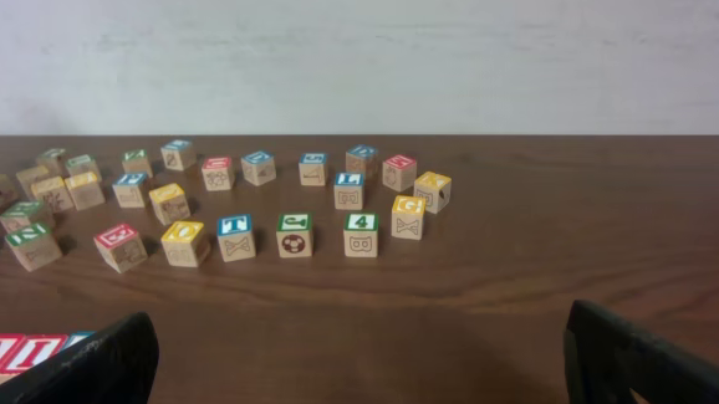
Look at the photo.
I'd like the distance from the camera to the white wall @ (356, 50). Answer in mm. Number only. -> 559
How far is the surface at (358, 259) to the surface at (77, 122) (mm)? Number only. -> 559
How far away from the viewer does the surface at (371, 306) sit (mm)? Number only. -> 326
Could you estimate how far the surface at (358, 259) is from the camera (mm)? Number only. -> 374
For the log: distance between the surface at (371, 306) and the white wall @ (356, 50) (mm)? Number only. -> 377
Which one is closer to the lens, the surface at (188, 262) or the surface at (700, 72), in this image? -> surface at (188, 262)
